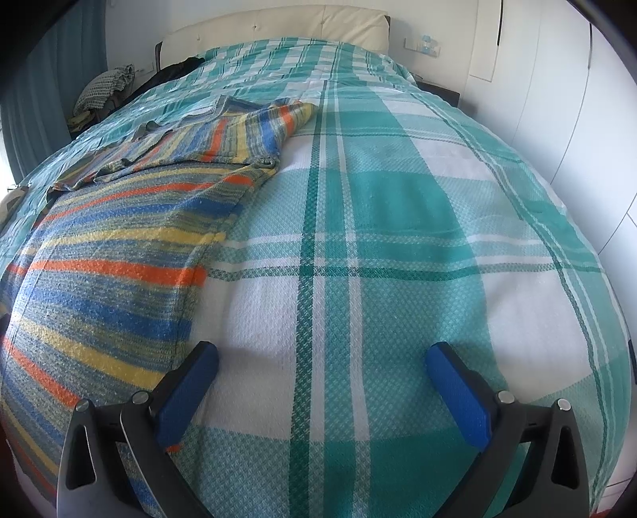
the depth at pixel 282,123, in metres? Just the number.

0.222

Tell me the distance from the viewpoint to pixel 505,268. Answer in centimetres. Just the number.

11.2

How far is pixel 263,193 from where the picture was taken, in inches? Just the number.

6.0

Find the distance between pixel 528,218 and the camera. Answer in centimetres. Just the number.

14.2

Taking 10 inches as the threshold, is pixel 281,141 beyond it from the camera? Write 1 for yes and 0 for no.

0

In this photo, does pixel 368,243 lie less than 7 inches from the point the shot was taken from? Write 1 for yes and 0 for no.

1

